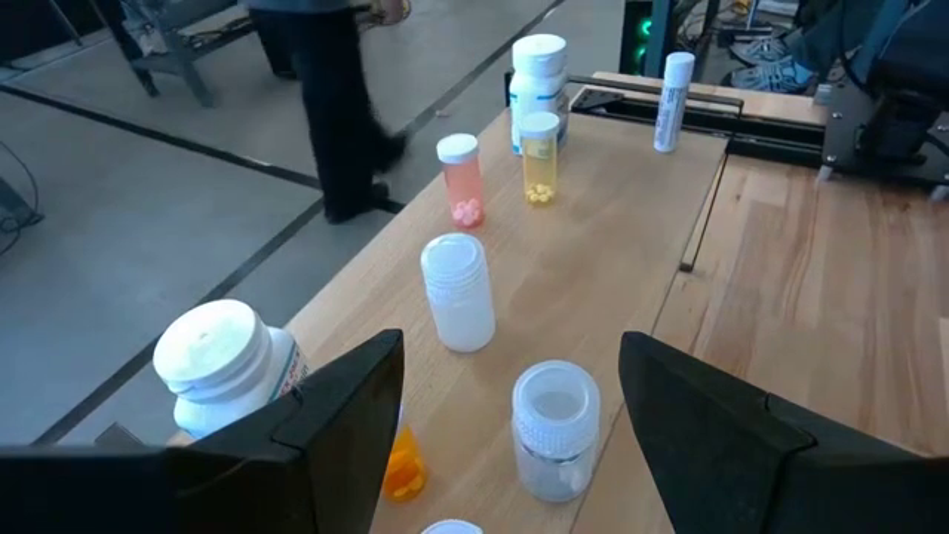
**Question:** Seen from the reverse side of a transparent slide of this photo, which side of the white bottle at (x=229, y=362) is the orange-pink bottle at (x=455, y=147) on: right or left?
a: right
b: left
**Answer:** b: left

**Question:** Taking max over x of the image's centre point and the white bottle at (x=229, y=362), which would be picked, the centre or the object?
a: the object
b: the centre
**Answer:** b: the centre

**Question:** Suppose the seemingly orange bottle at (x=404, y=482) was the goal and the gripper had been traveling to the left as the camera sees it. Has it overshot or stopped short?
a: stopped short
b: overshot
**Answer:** a: stopped short

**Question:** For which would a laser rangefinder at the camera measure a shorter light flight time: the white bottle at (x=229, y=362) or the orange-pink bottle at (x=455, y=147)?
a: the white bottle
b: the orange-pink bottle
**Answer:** a: the white bottle

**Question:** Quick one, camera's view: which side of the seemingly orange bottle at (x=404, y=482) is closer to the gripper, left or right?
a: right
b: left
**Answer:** a: right

